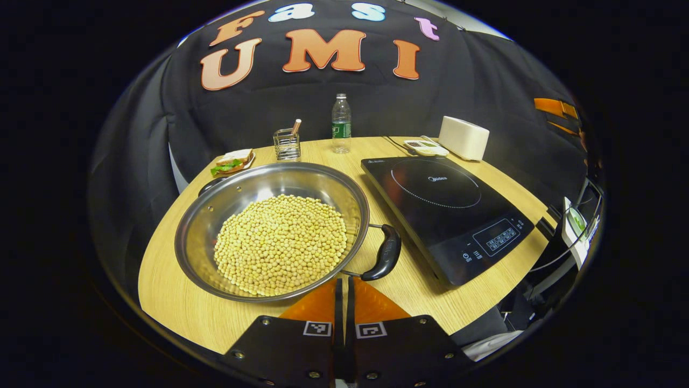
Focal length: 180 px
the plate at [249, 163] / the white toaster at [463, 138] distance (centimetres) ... 78.0
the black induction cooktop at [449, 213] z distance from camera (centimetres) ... 23.8
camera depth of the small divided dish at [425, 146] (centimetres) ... 59.1
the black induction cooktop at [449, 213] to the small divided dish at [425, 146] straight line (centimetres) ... 45.8
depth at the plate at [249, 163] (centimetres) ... 50.0
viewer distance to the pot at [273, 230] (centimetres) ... 24.7
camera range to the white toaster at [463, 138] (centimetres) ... 50.2
